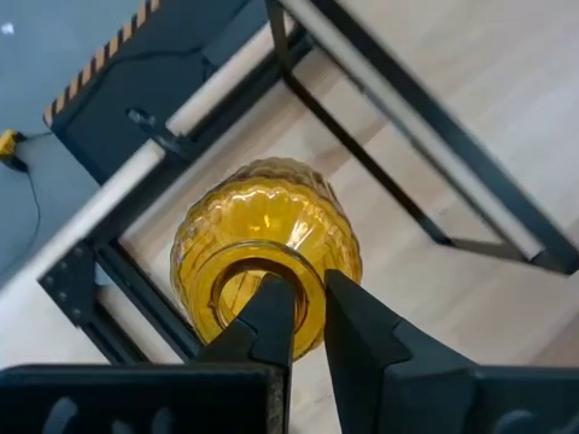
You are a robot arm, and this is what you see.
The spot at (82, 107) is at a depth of 1.257 m.
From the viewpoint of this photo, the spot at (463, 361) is 0.061 m away.
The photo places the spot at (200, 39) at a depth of 1.210 m.
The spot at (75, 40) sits 1.255 m from the camera.
